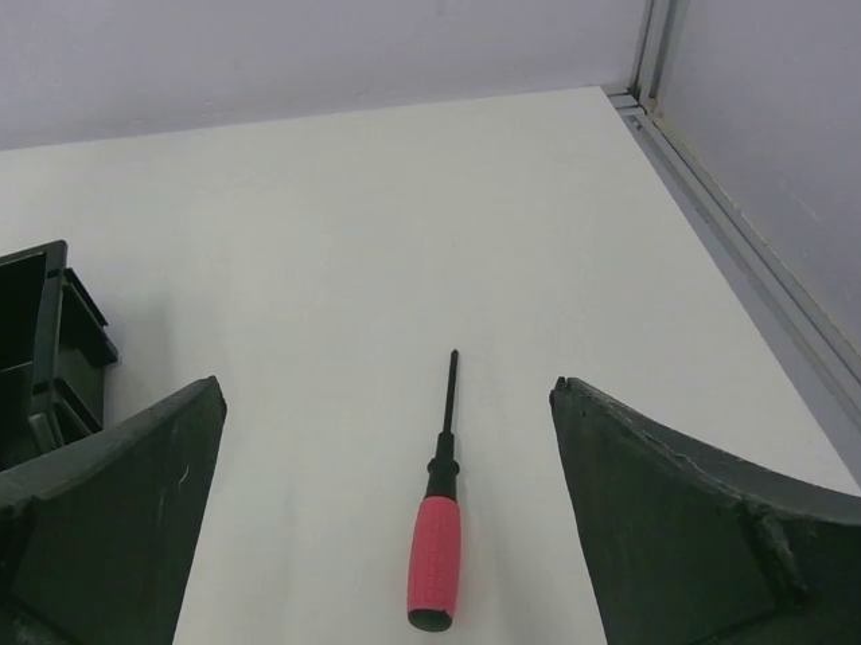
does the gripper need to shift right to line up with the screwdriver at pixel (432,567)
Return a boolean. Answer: True
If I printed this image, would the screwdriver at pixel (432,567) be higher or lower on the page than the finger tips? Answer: Lower
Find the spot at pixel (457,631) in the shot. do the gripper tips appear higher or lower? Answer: Higher
